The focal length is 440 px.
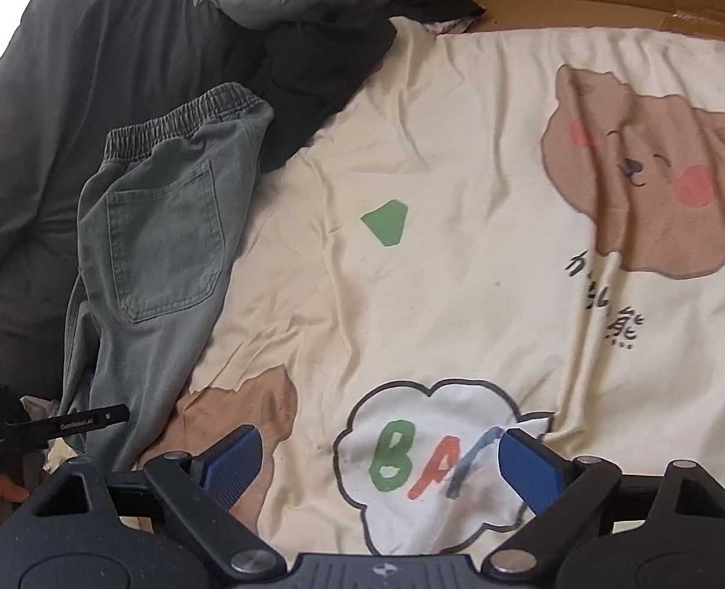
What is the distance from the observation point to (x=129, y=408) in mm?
420

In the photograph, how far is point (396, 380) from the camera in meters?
0.29

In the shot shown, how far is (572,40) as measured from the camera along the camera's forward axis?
37.0 cm

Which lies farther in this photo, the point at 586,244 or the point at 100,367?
the point at 100,367

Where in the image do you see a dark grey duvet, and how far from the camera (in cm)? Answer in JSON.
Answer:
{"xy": [65, 123], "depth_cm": 50.8}

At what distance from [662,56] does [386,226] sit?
319mm

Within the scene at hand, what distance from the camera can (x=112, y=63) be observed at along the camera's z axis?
514mm

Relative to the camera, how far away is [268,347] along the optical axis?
369 mm

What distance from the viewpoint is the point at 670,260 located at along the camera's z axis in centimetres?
22.3

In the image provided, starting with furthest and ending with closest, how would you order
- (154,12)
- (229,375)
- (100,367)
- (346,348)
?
(154,12) → (100,367) → (229,375) → (346,348)

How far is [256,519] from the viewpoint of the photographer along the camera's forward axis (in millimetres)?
281

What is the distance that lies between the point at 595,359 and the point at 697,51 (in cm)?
34.4

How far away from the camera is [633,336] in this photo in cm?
21.6

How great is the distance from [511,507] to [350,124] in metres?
0.41

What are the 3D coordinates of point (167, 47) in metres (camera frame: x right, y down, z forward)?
(-0.295, -0.374, 0.542)

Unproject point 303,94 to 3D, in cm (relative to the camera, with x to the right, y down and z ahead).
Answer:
(-7.2, -23.9, 48.6)

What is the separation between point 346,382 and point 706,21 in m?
0.56

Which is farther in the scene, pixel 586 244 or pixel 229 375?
pixel 229 375

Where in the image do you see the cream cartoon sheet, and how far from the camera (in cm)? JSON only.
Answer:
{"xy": [451, 258], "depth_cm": 31.5}
